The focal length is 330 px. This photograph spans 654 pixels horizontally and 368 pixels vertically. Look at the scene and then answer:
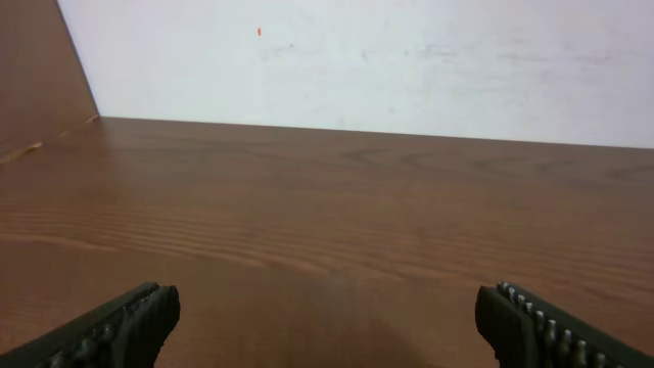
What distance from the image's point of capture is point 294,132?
60.8cm

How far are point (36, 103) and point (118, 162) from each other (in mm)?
192

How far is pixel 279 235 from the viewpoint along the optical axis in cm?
37.0

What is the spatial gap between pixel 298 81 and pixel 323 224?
0.30m

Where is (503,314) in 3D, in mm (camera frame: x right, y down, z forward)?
(45, 34, 86)

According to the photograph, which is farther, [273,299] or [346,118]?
[346,118]

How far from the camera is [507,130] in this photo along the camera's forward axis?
57.7cm

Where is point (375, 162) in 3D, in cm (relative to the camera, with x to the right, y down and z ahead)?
(7.1, -3.5, 51.4)

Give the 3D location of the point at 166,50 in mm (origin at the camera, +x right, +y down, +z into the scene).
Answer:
(-289, -237, 582)

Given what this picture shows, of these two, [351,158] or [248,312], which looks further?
[351,158]

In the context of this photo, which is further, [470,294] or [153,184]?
[153,184]

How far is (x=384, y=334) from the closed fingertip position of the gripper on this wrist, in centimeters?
19.8

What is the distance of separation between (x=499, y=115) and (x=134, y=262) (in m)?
0.57

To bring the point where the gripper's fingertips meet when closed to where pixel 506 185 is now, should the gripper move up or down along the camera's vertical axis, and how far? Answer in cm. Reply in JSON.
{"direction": "up", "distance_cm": 3.2}

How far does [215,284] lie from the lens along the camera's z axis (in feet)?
1.02

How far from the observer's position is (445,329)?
271 millimetres

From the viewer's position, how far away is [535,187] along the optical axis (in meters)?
0.46

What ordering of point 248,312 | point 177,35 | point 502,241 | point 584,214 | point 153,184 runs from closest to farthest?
point 248,312
point 502,241
point 584,214
point 153,184
point 177,35

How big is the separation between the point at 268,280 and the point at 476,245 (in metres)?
0.22

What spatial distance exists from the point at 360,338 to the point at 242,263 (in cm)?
13.8

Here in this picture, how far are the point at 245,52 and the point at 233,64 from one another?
3.3cm

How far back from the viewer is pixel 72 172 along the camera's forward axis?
19.12 inches

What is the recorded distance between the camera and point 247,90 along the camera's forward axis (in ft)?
1.97

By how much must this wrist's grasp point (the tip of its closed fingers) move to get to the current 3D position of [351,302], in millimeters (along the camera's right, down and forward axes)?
(20, 70, 199)

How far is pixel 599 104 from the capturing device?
0.54 meters

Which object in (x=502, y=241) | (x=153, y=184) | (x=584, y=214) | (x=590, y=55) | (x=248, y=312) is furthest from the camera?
(x=590, y=55)

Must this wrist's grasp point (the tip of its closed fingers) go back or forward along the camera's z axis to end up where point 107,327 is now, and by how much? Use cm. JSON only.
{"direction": "back", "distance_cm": 2.7}
